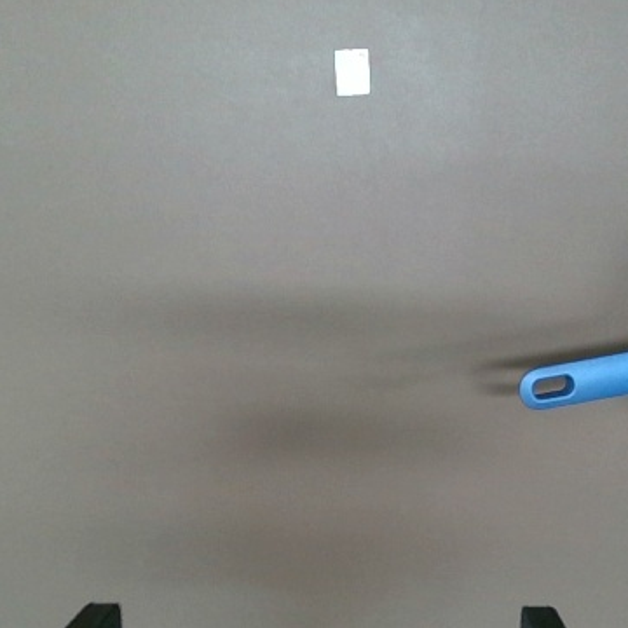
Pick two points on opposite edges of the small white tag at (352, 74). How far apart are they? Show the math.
Actual span ≈ 3.1 cm
Opposite edges: (352, 49), (352, 95)
Apparent span = 95 - 49 = 46 px
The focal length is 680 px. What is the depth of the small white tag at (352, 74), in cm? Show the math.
Depth = focal length * actual span / apparent span = 680 * 3.1 / 46 = 45.8 cm
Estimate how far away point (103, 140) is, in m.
0.497
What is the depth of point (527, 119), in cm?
49.8
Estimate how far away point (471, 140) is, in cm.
50.1
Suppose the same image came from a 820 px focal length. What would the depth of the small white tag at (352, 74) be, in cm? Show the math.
Depth = focal length * actual span / apparent span = 820 * 3.1 / 46 = 55.3 cm
